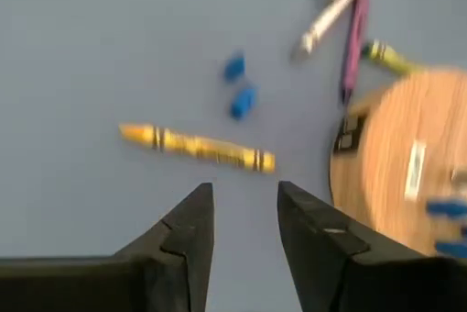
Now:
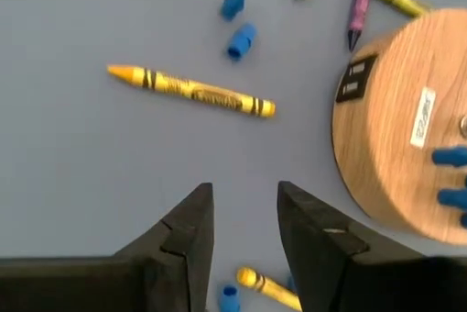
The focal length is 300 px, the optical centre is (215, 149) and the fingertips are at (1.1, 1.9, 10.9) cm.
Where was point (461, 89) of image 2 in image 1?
[449, 142]
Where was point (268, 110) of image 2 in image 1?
[269, 165]
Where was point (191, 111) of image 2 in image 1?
[196, 168]
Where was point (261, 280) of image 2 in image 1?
out of view
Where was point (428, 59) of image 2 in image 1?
[417, 113]
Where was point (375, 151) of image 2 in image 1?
[371, 200]
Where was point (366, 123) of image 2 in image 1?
[362, 172]
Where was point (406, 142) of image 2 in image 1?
[400, 191]
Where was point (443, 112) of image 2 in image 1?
[434, 163]
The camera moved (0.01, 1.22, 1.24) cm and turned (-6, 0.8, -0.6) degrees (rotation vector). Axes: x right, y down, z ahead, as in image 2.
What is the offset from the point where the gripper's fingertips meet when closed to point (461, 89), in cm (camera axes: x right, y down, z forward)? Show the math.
Same point in image 1: (449, 142)
Lens distortion: small
With the camera's turn undone = (449, 142) rotated by (6, -0.8, 0.6) degrees = (444, 113)
Disparity in y = 113 - 89 = 24 px
Pixels from centre = 113 - 149 = -36 px
Depth = (focal length * move down - pixels from centre * move ahead) / disparity = (300 * 1.22 - (-36) * 1.24) / 24 = (366 - (-44.64)) / 24 = 410.64 / 24 = 17.1 cm
Right of the camera ≈ 14.2 cm
Down from the camera ≈ -3.5 cm
Offset = (right, down, depth) - fingertips = (14.2, -3.5, 17.1) - (1.1, 1.9, 10.9) = (13.1, -5.4, 6.2) cm
If I closed now, would that point be between the fingertips? no
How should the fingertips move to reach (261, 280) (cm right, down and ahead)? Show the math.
Same point in image 1: out of view, so can't triangulate
Estimated depth ≈ 16.7 cm
Right of the camera = (x - centre x) * depth / focal length = (261 - 215) * 16.7 / 300 = 2.6 cm
Down from the camera = (y - centre y) * depth / focal length = (280 - 149) * 16.7 / 300 = 7.3 cm
Offset = (right, down, depth) - fingertips = (2.6, 7.3, 16.7) - (1.1, 1.9, 10.9) = (1.5, 5.4, 5.8) cm
If I closed now, would that point be between the fingertips? no
